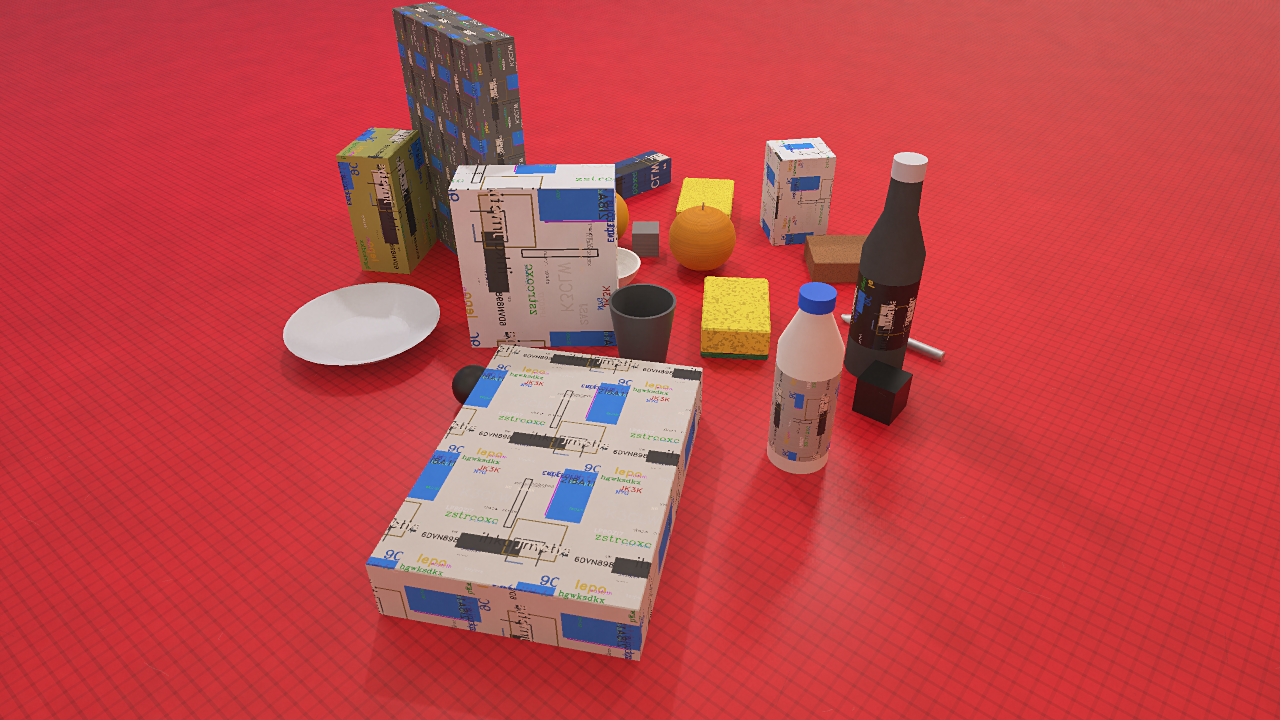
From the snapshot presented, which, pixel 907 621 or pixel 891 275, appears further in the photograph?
pixel 891 275

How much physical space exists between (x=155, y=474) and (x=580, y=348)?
1.395 feet

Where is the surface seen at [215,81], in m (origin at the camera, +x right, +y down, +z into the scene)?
(-0.863, -0.566, 1.722)

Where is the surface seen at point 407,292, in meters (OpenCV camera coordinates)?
(-0.272, -0.079, 0.993)

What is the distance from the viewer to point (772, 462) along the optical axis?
2.551 feet

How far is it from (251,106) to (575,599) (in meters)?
1.38

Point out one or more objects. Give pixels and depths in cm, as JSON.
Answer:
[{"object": "cube", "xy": [882, 392], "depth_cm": 80.5}]

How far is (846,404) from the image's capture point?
0.85 meters

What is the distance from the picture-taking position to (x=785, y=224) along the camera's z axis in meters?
1.10

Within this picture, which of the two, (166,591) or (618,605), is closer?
(618,605)

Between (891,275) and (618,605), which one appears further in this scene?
(891,275)

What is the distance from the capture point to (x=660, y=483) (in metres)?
0.68

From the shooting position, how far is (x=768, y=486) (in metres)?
0.75

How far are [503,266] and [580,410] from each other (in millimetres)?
207

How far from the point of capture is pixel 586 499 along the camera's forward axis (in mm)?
662

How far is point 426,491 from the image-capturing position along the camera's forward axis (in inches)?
26.43

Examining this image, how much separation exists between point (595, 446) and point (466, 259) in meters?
0.28

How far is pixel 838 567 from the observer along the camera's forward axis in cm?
67.7
